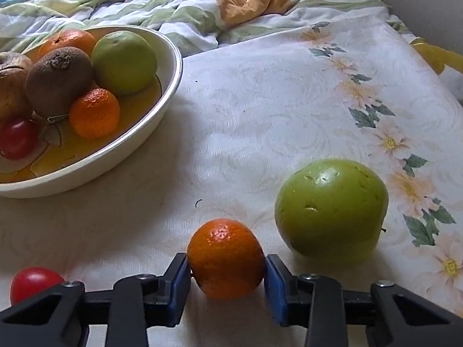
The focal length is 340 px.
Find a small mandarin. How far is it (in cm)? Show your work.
Position in the image: (226, 259)
Endpoints: (191, 270), (261, 247)
Span in pixels = sqrt((261 - 191)**2 + (270 - 247)**2) = 74 px
Physical span ~ 2.8 cm
Depth = focal length * physical span / span in pixels = 340 * 2.8 / 74 = 12.9 cm
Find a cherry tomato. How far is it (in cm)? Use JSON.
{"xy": [34, 282], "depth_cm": 13.7}
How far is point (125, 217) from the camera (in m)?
0.187
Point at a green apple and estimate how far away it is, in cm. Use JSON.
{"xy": [330, 210], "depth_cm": 13.5}
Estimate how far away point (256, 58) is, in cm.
28.3
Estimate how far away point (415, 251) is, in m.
0.163
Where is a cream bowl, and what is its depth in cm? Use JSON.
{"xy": [150, 118], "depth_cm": 18.9}
